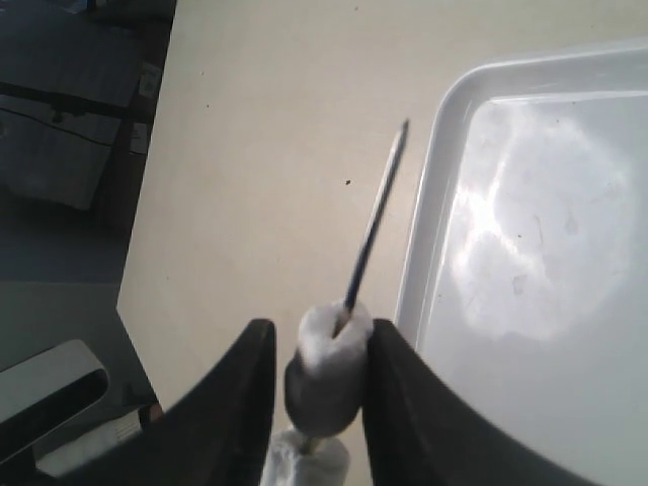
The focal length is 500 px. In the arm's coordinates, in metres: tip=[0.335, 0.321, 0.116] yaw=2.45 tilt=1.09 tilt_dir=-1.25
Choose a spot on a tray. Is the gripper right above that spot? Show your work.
Tray: pixel (522, 303)
Where the gripper would land: (606, 336)
Error right in the picture: about -0.035 m
Error up in the picture: about 0.011 m
Picture right, in the arm's axes = (cos(yaw), sin(yaw)) = (cos(2.45), sin(2.45)) = (-0.770, 0.638)
Picture up, in the arm's axes = (-sin(yaw), cos(yaw)) = (-0.638, -0.770)
Move = error right * picture right + error up * picture up = -0.035 * (-0.770, 0.638) + 0.011 * (-0.638, -0.770) = (0.020, -0.031) m
Target = tip + move = (0.335, 0.321) + (0.020, -0.031) = (0.355, 0.290) m
Distance to move = sqrt(0.020^2 + (-0.031)^2) = 0.037 m
Lined up (within 0.02 m)? 0.037 >= 0.02, so no
